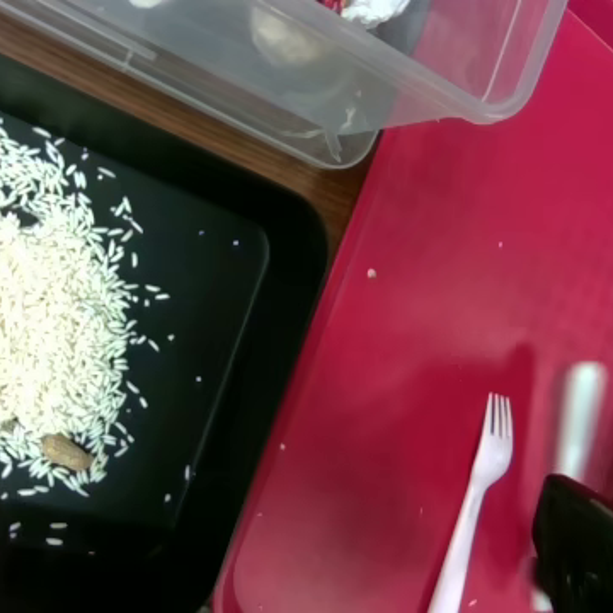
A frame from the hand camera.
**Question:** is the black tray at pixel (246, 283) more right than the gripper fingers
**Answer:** no

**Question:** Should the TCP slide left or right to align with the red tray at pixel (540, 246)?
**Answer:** right

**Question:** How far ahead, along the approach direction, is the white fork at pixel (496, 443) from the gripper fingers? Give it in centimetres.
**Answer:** about 18.8 cm

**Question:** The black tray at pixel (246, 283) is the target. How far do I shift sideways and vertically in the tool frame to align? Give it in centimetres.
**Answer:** 1.2 cm left; 3.1 cm down

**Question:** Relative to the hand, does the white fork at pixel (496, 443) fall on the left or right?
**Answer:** right

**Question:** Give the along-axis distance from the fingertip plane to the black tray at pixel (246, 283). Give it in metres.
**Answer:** about 0.165 m

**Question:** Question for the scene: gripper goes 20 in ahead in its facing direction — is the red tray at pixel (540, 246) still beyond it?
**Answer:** no

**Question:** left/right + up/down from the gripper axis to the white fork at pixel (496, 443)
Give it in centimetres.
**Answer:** 13.3 cm right; 14.4 cm down

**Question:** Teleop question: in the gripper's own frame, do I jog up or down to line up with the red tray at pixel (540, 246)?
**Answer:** down

